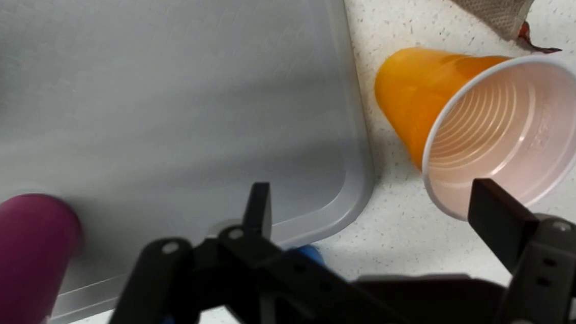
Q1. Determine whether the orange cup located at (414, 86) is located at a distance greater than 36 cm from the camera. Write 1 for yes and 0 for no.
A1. 0

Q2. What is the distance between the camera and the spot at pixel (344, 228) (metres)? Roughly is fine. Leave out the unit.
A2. 0.32

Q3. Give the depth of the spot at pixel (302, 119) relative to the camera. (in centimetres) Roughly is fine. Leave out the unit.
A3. 29

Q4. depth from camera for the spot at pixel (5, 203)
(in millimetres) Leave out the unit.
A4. 274

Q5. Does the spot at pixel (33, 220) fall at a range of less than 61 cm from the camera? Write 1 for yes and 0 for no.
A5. 1

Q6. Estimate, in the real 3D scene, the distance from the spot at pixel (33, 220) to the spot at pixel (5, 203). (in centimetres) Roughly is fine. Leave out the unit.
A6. 4

